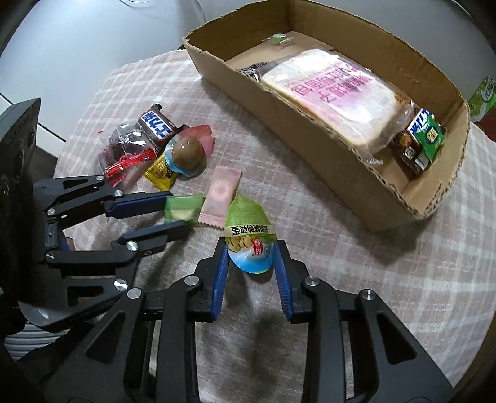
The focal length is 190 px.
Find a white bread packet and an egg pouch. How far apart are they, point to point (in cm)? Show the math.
White bread packet: pixel (335, 92), depth: about 10.7 cm
Egg pouch: pixel (249, 238), depth: about 10.9 cm
Gap in the image plane: about 11.2 cm
Depth gap = 10.9 - 10.7 = 0.2 cm
Total distance = sqrt(gap in the image plane^2 + depth gap^2) = sqrt(11.2^2 + 0.2^2) = 11.2 cm
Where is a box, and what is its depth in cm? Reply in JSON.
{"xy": [310, 130], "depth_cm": 9.2}
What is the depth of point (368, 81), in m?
0.11
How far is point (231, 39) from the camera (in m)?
0.17
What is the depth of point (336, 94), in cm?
10.6
